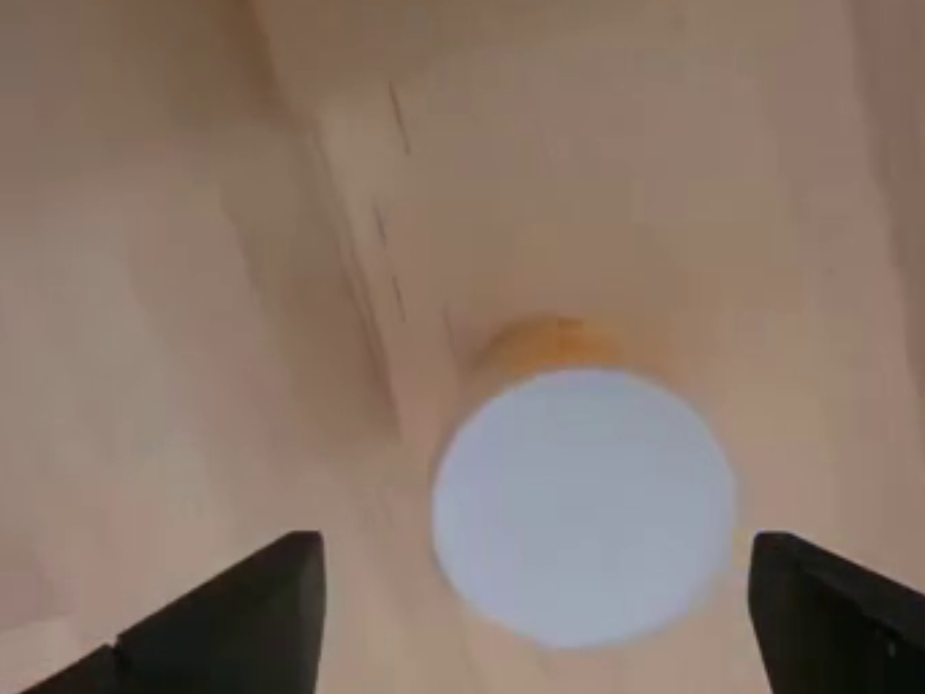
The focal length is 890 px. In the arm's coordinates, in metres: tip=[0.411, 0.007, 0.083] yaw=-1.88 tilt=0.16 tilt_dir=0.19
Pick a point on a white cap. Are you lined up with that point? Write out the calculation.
White cap: at (583, 477)
Going straight down, the gripper lands at: (546, 505)
Gap right in the image ≈ 0.005 m
Gap up in the image ≈ 0.004 m
Image right, in the arm's axes = (cos(yaw), sin(yaw)) = (cos(-1.88), sin(-1.88)) = (-0.304, -0.953)
Image up, in the arm's axes = (-sin(yaw), cos(yaw)) = (0.953, -0.304)
Move = gap right × image right + gap up × image up = 0.005 × (-0.304, -0.953) + 0.004 × (0.953, -0.304) = (0.002, -0.006) m
Goal = tip + move = (0.411, 0.007) + (0.002, -0.006) = (0.413, 0.001) m
Length of the move = √(0.002² + (-0.006)²) = 0.006 m
Lined up (within 0.02 m)? 0.006 < 0.02, so yes
